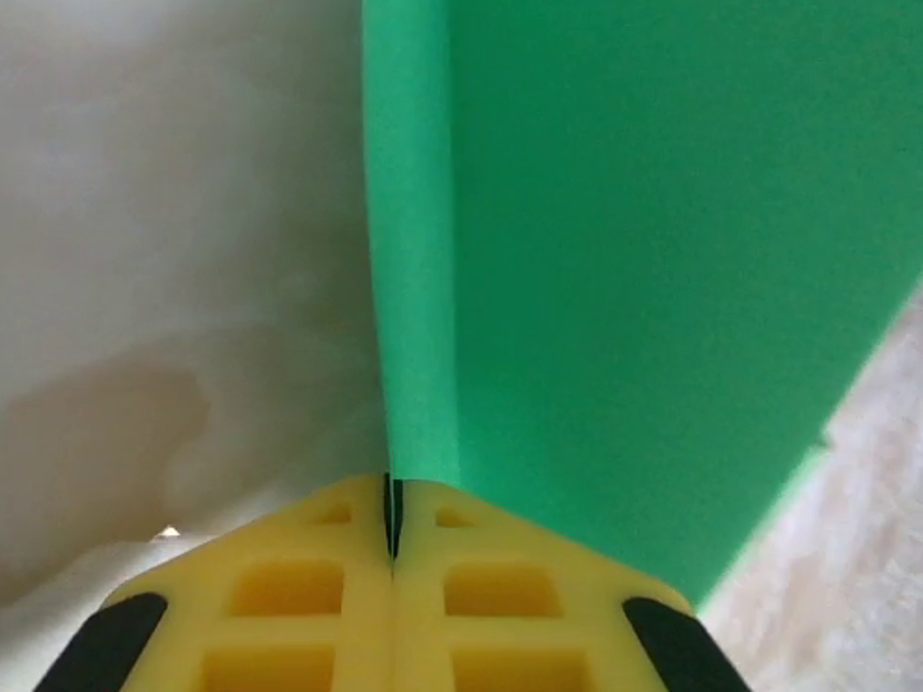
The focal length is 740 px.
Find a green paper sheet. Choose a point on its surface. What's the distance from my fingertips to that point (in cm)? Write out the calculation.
Where the fingertips would meet: at (394, 518), depth ≈ 9.4 cm
Green paper sheet: at (675, 152), depth ≈ 9.6 cm
Forward = object depth - fingertip depth = 9.6 - 9.4 = 0.2 cm
Right of the fingertips ≈ 3.7 cm
Down from the fingertips ≈ -4.7 cm
Total distance = sqrt(forward^2 + right^2 + down^2) = sqrt(0.2^2 + 3.7^2 + (-4.7)^2) = 6.0 cm
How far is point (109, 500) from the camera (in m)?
0.089
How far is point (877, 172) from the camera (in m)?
0.091
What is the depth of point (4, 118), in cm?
7.5
